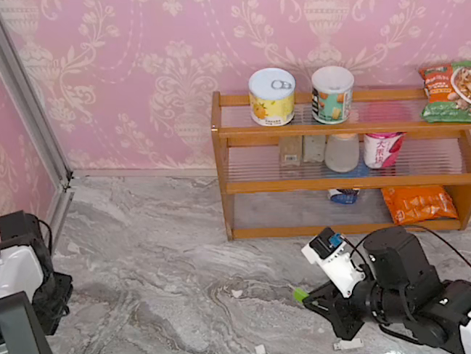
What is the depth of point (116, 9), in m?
0.961
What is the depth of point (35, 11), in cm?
96.5
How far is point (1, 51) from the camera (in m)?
0.986
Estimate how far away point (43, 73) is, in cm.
106.4
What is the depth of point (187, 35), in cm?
99.5
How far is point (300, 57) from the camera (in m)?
1.032
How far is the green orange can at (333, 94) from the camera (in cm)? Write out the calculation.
Edge pixels: (333, 65), (333, 124)
True span ≈ 9.6 cm
Span in pixels = 124 - 65 = 59 px
Focal length ≈ 540 px
Distance = focal length * true span / span in pixels = 540 * 9.6 / 59 = 87.9 cm
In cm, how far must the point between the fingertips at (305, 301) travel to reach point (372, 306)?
14.5
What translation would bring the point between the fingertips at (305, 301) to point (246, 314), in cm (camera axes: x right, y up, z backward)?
-10.5, -5.0, -17.6
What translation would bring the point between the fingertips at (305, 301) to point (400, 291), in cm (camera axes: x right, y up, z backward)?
11.0, 3.7, 17.7
